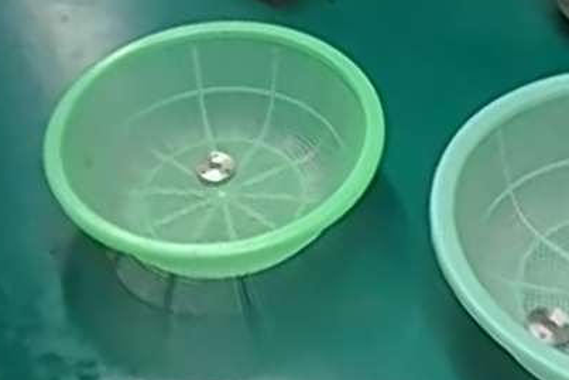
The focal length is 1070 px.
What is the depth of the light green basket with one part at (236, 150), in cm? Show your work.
Endpoints: (44, 150), (384, 150)
Actual size: about 17.5 cm
Size in pixels = 384 - 44 = 340 px
Depth = focal length * actual size / size in pixels = 1070 * 17.5 / 340 = 55.1 cm
